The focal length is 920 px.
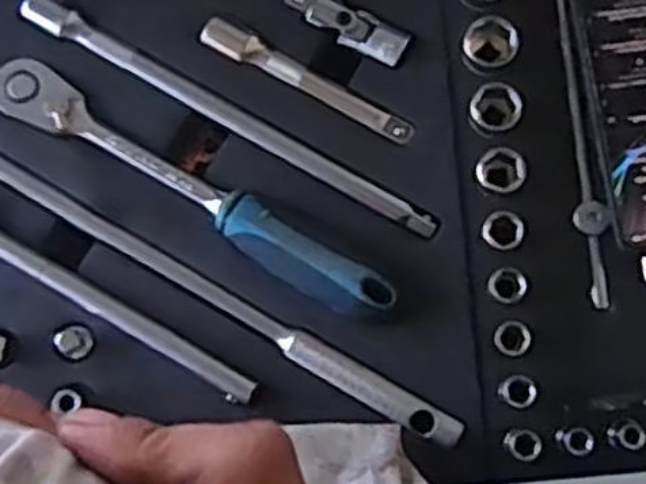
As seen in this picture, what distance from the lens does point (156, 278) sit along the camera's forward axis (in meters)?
0.482

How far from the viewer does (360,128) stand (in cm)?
49.1

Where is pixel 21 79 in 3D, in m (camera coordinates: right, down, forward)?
(-0.161, -0.087, 0.499)

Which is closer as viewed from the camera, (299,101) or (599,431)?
(599,431)

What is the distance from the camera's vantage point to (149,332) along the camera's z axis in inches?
18.79

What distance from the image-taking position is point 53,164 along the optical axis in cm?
48.8

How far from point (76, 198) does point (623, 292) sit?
11.23 inches

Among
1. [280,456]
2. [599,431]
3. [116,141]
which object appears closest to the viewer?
[280,456]

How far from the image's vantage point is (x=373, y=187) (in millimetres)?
483

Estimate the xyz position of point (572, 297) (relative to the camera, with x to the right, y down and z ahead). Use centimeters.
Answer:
(12.5, 2.8, 45.7)

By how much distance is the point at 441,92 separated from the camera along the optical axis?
1.584ft

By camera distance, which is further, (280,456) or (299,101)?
(299,101)

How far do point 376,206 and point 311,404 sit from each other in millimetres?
107

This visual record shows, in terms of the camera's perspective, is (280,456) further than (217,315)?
No

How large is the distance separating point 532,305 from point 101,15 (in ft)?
0.920

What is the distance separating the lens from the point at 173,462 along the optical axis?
0.710 feet

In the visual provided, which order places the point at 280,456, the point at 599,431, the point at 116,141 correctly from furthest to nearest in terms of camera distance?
the point at 116,141 > the point at 599,431 > the point at 280,456

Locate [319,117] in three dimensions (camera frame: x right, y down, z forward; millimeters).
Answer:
(-2, -67, 493)

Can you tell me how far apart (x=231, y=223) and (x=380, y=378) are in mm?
110

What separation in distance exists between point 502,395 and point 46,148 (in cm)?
26.7

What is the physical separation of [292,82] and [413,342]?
0.154 meters

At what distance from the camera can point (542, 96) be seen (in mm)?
474

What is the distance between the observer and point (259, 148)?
49.3 centimetres
